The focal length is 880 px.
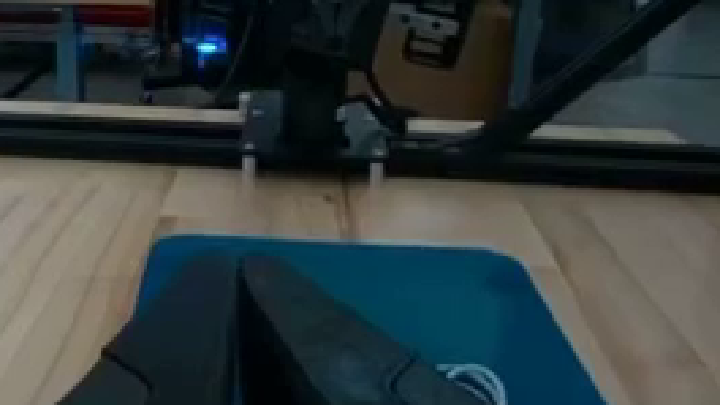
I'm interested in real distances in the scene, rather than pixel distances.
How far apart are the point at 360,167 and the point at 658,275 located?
0.842 ft

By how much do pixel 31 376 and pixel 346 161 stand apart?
0.397m

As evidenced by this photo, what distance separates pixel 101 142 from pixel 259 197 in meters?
0.175

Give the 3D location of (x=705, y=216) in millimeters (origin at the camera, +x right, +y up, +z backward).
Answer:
(270, -9, -785)

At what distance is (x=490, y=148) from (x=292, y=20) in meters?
0.296

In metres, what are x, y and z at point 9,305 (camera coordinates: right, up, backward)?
(-0.217, -0.066, -0.521)

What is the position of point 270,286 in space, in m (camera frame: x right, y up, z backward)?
(-0.010, -0.009, -0.095)

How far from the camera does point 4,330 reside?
49.3cm

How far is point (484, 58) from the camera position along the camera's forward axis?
280.4 centimetres

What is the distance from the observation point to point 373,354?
0.258ft

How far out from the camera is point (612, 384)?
51.9 cm

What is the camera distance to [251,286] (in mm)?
96

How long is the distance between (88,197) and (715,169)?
0.548 meters

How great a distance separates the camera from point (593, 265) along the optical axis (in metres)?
0.672

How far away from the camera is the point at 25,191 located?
2.295 ft

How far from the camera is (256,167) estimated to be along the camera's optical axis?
2.637 feet

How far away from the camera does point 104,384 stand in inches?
2.68
